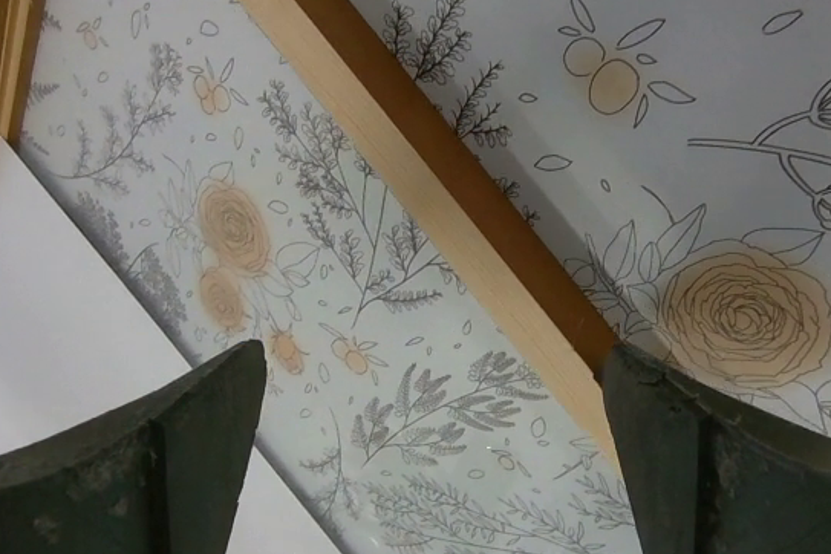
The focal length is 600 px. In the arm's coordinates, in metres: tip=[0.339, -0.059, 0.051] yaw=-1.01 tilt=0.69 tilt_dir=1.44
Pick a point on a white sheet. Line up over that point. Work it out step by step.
White sheet: at (55, 345)
Spot straight below the gripper: (504, 291)
Offset right in the image ≈ -0.305 m
Offset up in the image ≈ -0.119 m
Image right, in the arm's axes = (cos(yaw), sin(yaw)) = (cos(-1.01), sin(-1.01)) = (0.532, -0.847)
Image up, in the arm's axes = (-sin(yaw), cos(yaw)) = (0.847, 0.532)
Move = offset right · image right + offset up · image up = -0.305 · (0.532, -0.847) + (-0.119) · (0.847, 0.532) = (-0.263, 0.195) m
Target = tip + move = (0.339, -0.059) + (-0.263, 0.195) = (0.076, 0.136) m
Distance to move = √((-0.263)² + 0.195²) = 0.327 m
Lined up already (within 0.02 m)? 0.327 ≥ 0.02, so no
